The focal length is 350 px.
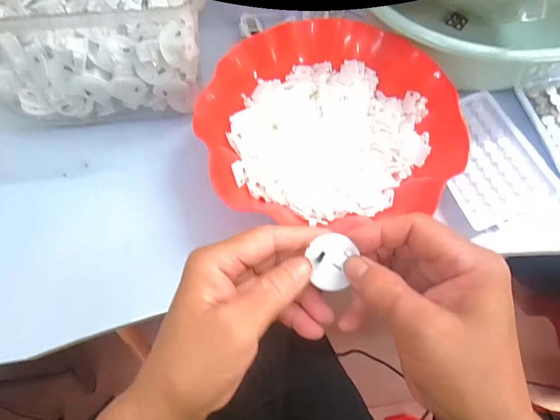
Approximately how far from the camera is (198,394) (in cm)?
16.9

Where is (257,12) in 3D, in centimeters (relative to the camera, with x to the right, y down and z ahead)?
(-2.7, -23.9, 42.9)

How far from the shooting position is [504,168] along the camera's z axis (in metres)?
0.339

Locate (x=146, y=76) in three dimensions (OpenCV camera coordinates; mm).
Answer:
(-121, -121, 320)

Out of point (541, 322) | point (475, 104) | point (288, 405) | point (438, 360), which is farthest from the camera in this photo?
point (541, 322)

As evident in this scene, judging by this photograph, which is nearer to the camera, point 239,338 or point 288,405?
point 239,338

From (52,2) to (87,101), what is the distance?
0.336ft

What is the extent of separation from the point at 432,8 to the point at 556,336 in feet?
2.726

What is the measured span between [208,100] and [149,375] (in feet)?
0.750

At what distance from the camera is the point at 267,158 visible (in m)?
0.329

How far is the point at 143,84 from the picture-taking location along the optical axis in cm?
32.5

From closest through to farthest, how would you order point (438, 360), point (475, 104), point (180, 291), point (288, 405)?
1. point (438, 360)
2. point (180, 291)
3. point (475, 104)
4. point (288, 405)

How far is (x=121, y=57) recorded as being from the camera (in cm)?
30.5

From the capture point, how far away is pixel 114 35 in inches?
12.04

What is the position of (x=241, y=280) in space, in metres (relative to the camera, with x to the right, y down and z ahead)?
(-0.023, 0.041, 0.206)

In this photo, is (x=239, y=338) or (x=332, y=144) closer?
(x=239, y=338)

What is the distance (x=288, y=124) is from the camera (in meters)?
0.347

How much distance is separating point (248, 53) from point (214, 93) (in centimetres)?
5.7

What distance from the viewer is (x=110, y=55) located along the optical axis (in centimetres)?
30.2

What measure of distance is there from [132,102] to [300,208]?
0.660ft

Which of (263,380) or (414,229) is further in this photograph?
(263,380)

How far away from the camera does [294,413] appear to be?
16.19 inches

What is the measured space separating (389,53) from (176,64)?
20.2cm
